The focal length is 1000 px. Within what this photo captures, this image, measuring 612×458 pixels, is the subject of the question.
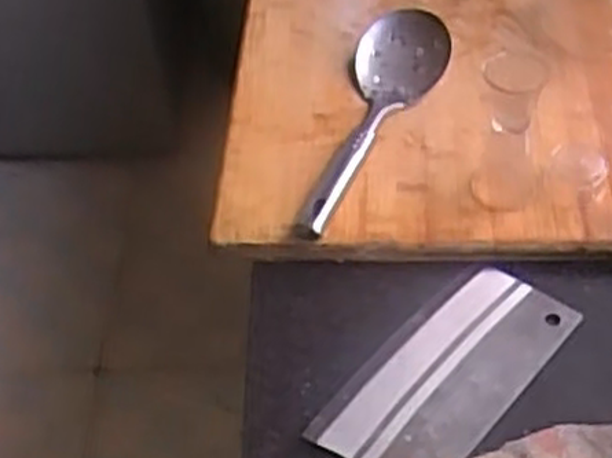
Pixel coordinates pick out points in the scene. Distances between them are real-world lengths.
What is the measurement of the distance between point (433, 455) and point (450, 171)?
22.7 centimetres

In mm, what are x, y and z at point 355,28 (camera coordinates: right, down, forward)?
(42, -168, 835)

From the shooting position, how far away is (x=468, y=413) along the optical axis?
0.59 meters

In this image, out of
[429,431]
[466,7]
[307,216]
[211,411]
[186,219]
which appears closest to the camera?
[429,431]

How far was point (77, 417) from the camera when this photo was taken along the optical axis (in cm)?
160.4

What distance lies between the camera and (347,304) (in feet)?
2.19

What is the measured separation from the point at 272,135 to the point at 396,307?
0.18 meters

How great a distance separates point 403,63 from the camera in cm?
80.3

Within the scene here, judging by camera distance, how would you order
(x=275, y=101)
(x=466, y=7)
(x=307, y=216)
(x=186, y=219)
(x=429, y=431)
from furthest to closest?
(x=186, y=219) → (x=466, y=7) → (x=275, y=101) → (x=307, y=216) → (x=429, y=431)

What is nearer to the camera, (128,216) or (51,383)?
(51,383)

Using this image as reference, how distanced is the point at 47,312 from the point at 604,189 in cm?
123.2

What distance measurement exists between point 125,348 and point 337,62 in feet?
3.12

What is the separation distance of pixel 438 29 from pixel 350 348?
12.17 inches

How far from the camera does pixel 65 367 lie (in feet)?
5.33

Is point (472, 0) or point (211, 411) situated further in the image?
point (211, 411)

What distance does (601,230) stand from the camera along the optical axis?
66.7 cm

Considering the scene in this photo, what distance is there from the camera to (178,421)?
1.57m

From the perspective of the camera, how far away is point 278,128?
2.523 ft

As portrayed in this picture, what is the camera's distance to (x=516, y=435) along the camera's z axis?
1.913 ft

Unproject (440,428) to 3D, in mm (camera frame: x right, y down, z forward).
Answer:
(80, 118, 587)

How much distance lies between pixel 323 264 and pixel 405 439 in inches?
6.29

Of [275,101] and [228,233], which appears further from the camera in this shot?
[275,101]

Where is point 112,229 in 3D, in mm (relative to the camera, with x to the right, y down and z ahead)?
(-336, 0, 1792)
